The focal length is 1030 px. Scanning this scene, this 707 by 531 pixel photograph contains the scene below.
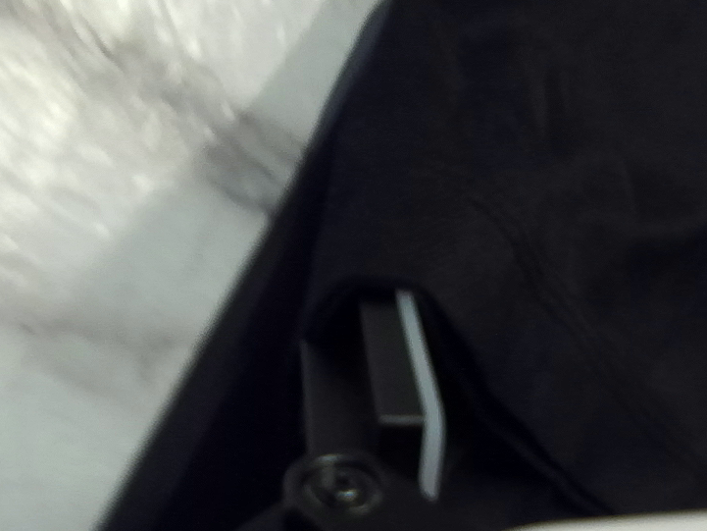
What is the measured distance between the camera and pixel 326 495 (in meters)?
0.105

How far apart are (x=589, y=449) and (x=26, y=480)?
127 millimetres

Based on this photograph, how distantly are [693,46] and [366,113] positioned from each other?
10.7 centimetres

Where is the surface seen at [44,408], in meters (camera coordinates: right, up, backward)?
(-0.044, -0.020, -0.142)

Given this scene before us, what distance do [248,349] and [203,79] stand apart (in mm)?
43

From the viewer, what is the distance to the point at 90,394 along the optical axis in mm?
148

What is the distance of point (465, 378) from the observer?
0.197 m

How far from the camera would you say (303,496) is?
0.104 meters

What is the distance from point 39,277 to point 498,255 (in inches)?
3.54

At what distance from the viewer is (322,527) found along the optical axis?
0.329 feet

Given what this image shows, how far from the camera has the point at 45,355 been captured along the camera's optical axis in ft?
0.464

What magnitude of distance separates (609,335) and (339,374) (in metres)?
0.110

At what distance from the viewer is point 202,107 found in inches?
6.08

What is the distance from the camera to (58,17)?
0.135 m

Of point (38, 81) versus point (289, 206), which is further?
point (289, 206)

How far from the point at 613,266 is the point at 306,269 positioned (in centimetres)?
8.2

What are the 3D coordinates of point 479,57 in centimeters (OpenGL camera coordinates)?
(2.3, 3.8, -19.2)

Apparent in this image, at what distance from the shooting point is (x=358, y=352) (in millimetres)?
135

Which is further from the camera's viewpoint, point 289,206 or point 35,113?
point 289,206

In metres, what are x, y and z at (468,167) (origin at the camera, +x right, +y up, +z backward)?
(0.020, 0.018, -0.189)
